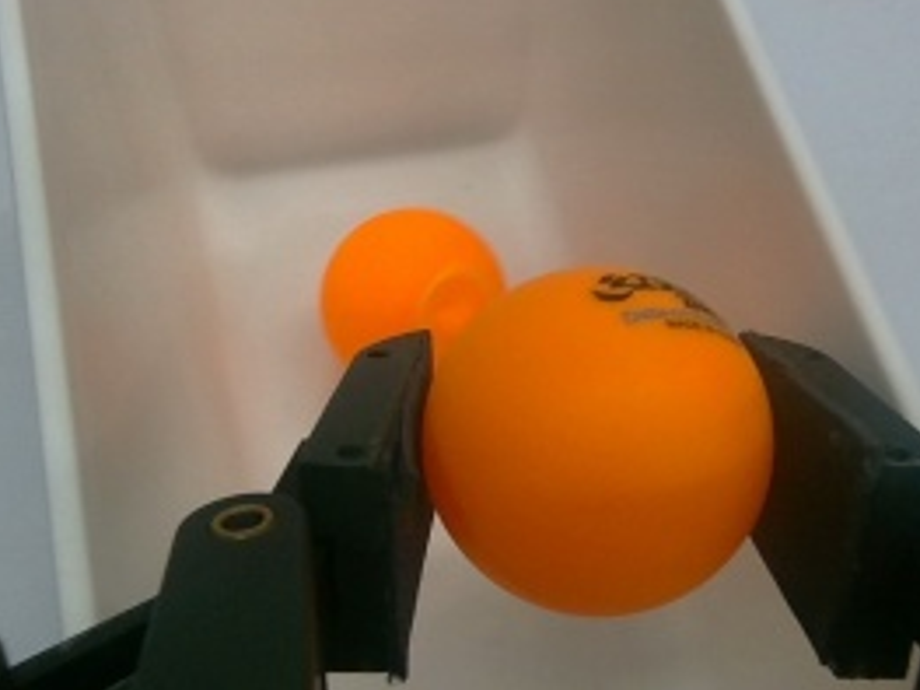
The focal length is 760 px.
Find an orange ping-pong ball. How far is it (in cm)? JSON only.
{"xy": [596, 439], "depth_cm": 7.8}
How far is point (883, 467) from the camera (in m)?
0.071
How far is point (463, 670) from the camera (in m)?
0.164
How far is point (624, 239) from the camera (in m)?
0.162
